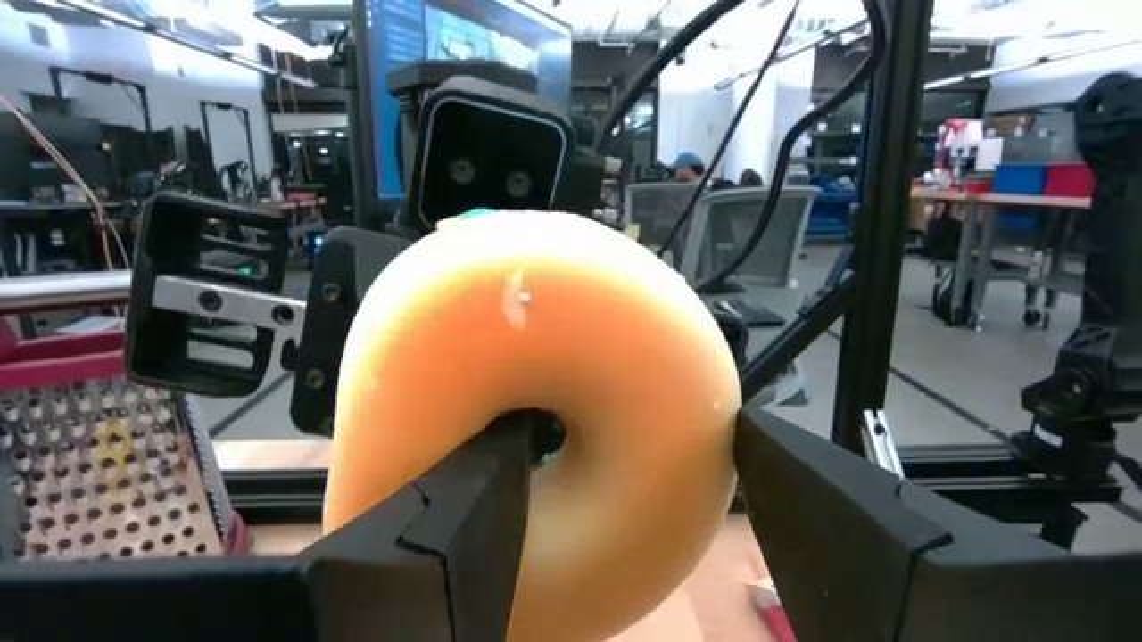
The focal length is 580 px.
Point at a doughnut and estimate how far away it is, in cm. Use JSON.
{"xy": [525, 312], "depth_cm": 8.7}
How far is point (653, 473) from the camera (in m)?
0.098
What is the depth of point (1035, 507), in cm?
57.3
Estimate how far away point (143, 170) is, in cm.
408.5
